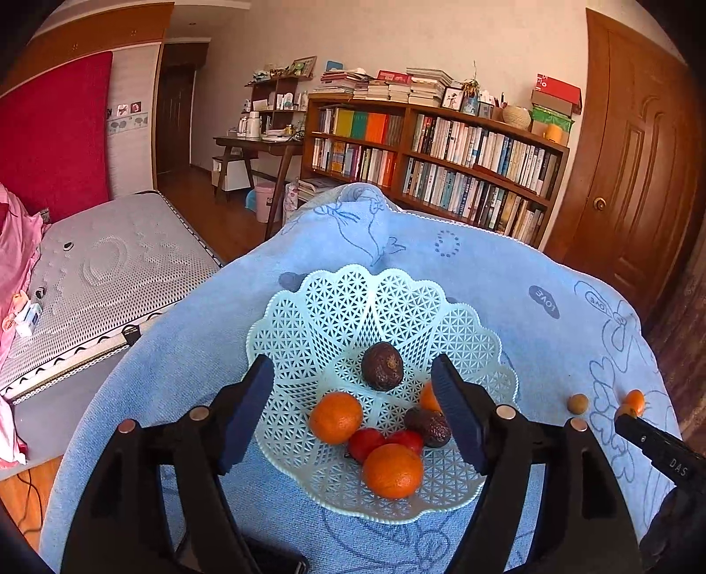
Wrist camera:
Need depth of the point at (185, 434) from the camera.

The camera sees the point at (185, 434) at a depth of 0.06 m.

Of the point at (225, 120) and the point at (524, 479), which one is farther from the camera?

When the point at (524, 479) and the point at (225, 120) are compared by camera distance, the farther is the point at (225, 120).

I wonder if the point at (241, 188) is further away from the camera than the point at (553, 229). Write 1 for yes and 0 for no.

1

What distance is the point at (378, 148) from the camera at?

The point at (378, 148) appears at a camera distance of 1.44 m.

